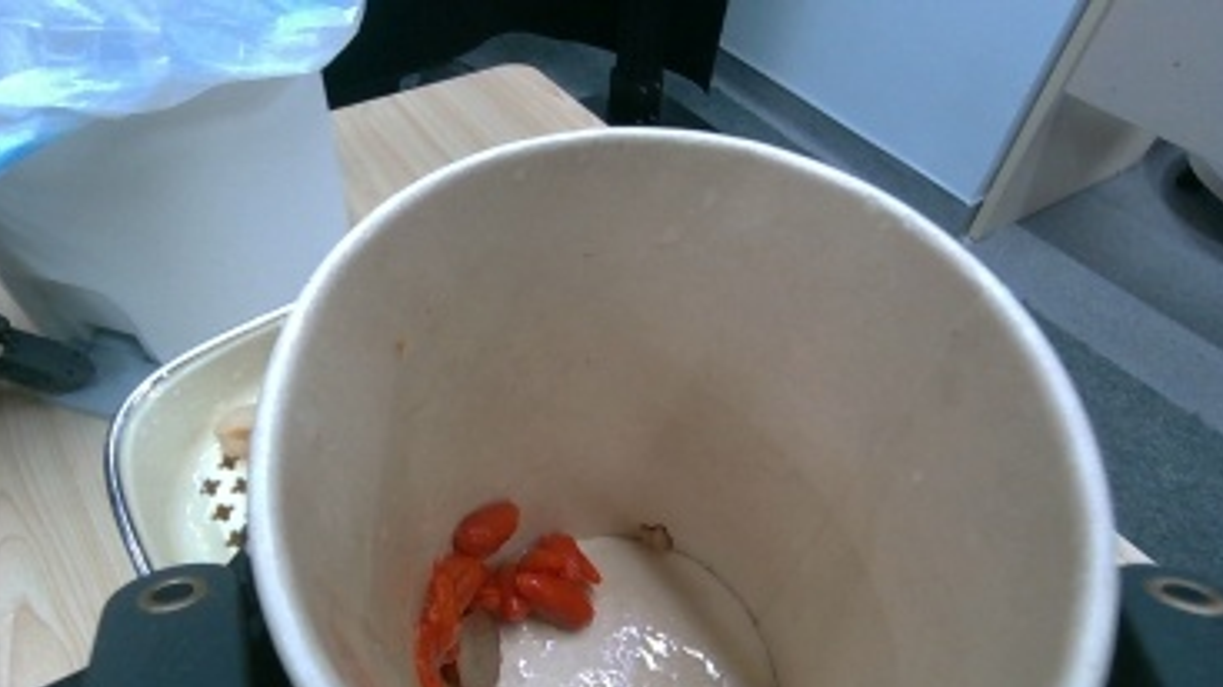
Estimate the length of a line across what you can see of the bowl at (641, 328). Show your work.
Physical span ~ 7.8 cm
Edges: (251, 463), (1098, 463)
Span in the image = 1098 - 251 = 847 px
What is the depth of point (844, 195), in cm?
8.8
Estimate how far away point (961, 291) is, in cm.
8.1
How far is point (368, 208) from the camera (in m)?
0.53
